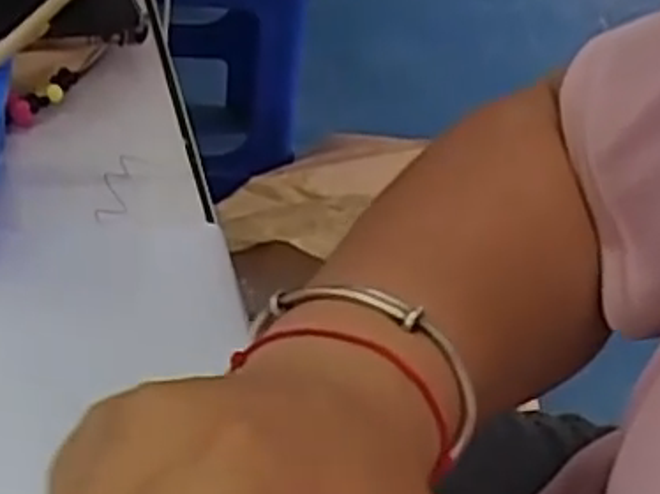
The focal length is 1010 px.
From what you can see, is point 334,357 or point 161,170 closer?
point 334,357

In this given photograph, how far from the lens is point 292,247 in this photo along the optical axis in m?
0.922

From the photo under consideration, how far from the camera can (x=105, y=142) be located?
1.519 feet

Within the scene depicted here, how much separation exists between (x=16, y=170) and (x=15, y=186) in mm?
11

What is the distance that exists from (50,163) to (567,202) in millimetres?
234

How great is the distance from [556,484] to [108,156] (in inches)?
9.58

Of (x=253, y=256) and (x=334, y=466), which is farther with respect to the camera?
(x=253, y=256)

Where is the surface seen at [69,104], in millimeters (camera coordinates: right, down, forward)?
(-123, -67, 469)

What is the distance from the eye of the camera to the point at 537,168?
330 mm

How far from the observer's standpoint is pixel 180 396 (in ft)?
0.616

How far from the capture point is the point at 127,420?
0.604 ft

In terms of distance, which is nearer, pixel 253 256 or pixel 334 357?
pixel 334 357

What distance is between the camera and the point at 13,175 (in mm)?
437

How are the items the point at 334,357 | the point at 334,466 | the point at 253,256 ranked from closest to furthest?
the point at 334,466 → the point at 334,357 → the point at 253,256

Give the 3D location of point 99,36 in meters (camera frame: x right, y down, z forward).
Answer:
(-0.110, -0.101, 0.480)

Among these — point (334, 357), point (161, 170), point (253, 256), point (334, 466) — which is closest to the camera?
point (334, 466)

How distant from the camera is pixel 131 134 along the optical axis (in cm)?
46.9

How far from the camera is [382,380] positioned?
0.785ft

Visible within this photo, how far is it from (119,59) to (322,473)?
0.355 m

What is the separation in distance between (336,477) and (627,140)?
180 millimetres

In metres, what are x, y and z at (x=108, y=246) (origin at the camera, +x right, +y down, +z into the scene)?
(-0.093, -0.001, 0.417)

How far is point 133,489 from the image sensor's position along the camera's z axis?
16.8 centimetres

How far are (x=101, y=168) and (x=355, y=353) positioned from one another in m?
0.240
